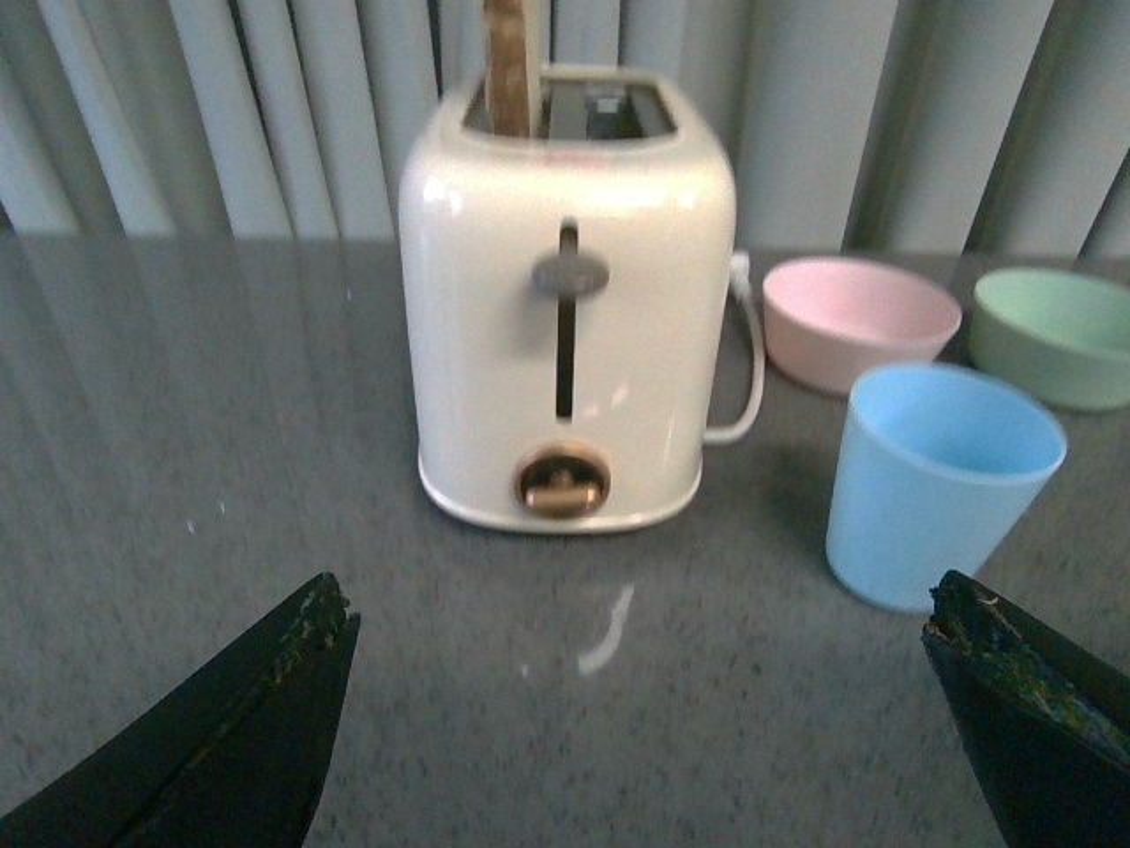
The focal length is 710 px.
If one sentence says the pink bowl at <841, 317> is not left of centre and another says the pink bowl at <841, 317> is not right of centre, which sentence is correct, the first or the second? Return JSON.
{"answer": "the first"}
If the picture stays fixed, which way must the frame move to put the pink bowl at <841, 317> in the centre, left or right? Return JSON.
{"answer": "right"}
